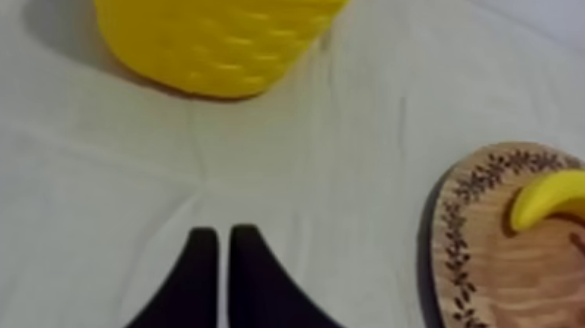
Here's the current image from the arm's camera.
pixel (109, 168) depth from viewpoint (cm): 35.3
the wooden board at pixel (524, 294) z distance from camera (cm): 38.6
depth at the yellow basket at pixel (215, 27) (cm): 36.2
the yellow basket at pixel (215, 27)–pixel (281, 109) distance (cm): 11.0
distance from pixel (105, 305) to the wooden board at pixel (524, 294) (cm): 28.9
camera-to-pixel (105, 305) distance (cm): 28.9
pixel (322, 134) depth estimate (cm): 44.6
sensor-to-pixel (24, 108) distance (cm): 36.3
